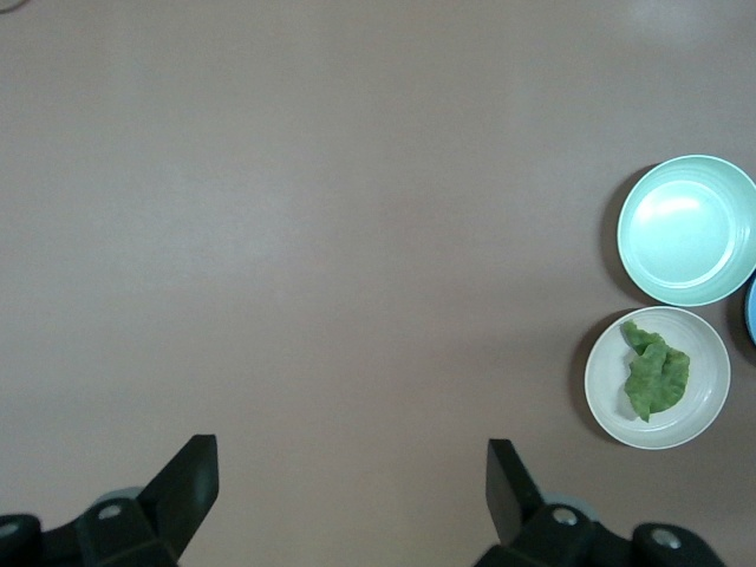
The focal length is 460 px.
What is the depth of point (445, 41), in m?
0.598
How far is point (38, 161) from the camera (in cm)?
60.6
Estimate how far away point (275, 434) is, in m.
0.641
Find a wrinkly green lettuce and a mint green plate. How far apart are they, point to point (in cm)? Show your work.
Wrinkly green lettuce: pixel (659, 369), depth: about 60.7 cm
Mint green plate: pixel (686, 239), depth: about 61.6 cm
Offset across the image: about 18.0 cm
Depth offset = 61.6 - 60.7 = 0.9 cm
Distance = sqrt(offset across the image^2 + depth offset^2) = sqrt(18.0^2 + 0.9^2) = 18.0 cm
